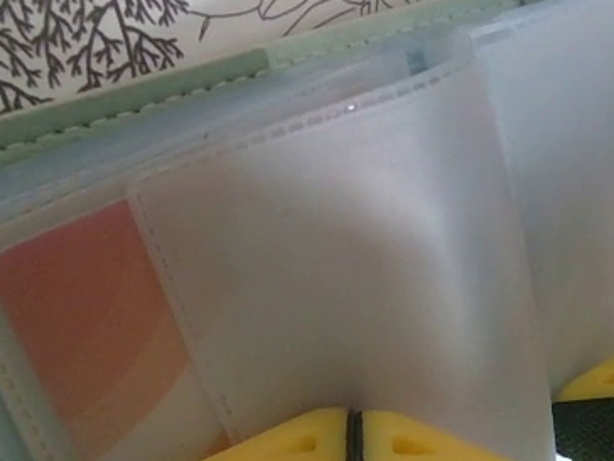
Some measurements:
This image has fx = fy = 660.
- point (x=78, y=318) depth (from camera): 3.0 inches
- point (x=348, y=137)-point (x=473, y=372) closer to camera: Point (x=348, y=137)
- point (x=422, y=203) depth estimate: 3.6 inches
